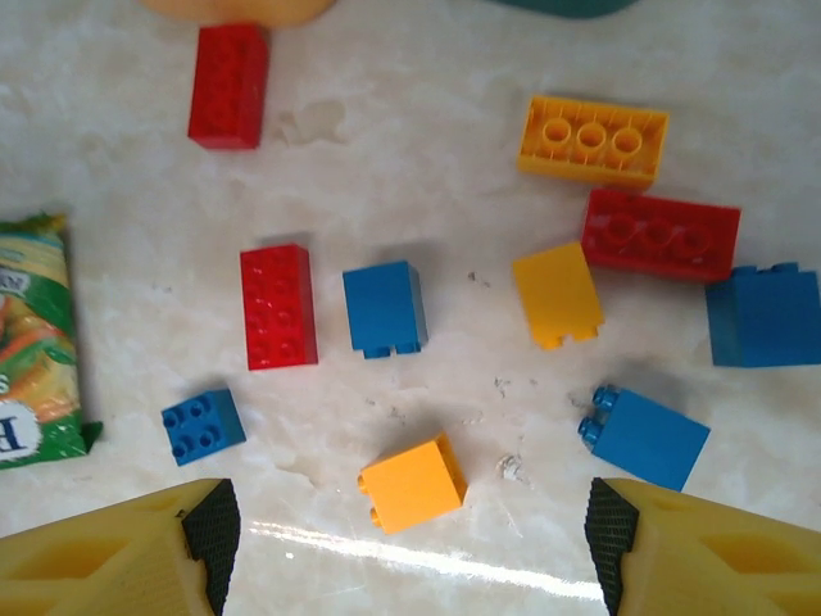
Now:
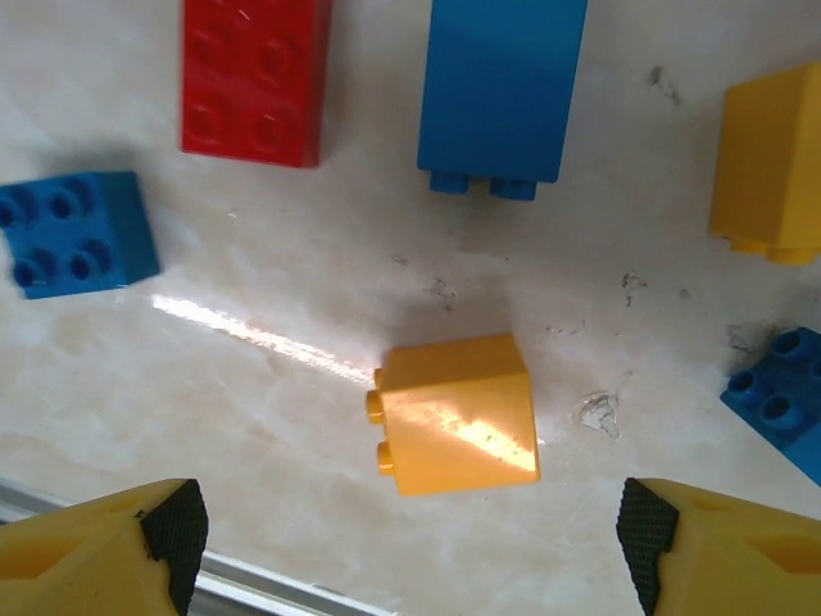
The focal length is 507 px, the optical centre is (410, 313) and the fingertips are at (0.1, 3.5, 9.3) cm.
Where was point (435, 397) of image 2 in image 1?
[390, 467]
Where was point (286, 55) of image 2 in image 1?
[289, 316]
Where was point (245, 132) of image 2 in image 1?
[277, 354]
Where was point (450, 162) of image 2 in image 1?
[369, 343]
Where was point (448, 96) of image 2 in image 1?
[359, 315]
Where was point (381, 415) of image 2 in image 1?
[366, 487]
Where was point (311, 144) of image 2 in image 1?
[312, 353]
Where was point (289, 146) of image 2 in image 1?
[298, 355]
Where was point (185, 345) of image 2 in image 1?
[262, 482]
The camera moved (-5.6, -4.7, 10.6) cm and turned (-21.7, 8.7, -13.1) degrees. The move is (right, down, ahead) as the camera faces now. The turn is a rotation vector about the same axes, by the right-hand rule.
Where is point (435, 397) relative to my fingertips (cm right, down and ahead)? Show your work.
Same point in image 1: (390, 467)
Lens distortion: small
Corrected for the turn = (390, 467) rotated by (21.7, -8.7, 13.1) degrees = (302, 256)
Disparity in y = 256 - 397 = -141 px
Pixels from centre = 256 - 313 = -57 px
Depth = (focal length × move down - pixels from centre × move ahead) / disparity = (507 × (-4.7) - (-57) × 10.6) / (-141) = (-2382.9 - (-604.2)) / (-141) = -1778.7 / (-141) = 12.6 cm
Right of the camera = (x - centre x) × depth / focal length = (435 - 410) × 12.6 / 507 = 0.6 cm
Down from the camera = (y - centre y) × depth / focal length = (397 - 313) × 12.6 / 507 = 2.1 cm
From the fingertips = (right, down, depth) - fingertips = (0.6, 2.1, 12.6) - (0.1, 3.5, 9.3) = (0.5, -1.4, 3.3) cm
Would the fingertips close on that exact spot? no
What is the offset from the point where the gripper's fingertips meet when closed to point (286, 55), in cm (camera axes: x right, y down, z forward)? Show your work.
Same point in image 1: (289, 316)
Lens distortion: small
Corrected for the turn = (289, 316) rotated by (21.7, -8.7, 13.1) degrees = (216, 68)
Disparity in x = 216 - 286 = -70 px
Pixels from centre = 216 - 410 = -194 px
Depth = (focal length × move right - pixels from centre × move ahead) / disparity = (507 × (-5.6) - (-194) × 10.6) / (-70) = (-2839.2 - (-2056.4)) / (-70) = -782.8 / (-70) = 11.2 cm
Right of the camera = (x - centre x) × depth / focal length = (286 - 410) × 11.2 / 507 = -2.7 cm
Down from the camera = (y - centre y) × depth / focal length = (55 - 313) × 11.2 / 507 = -5.7 cm
From the fingertips = (right, down, depth) - fingertips = (-2.7, -5.7, 11.2) - (0.1, 3.5, 9.3) = (-2.8, -9.2, 1.9) cm
Would the fingertips close on that exact spot? no
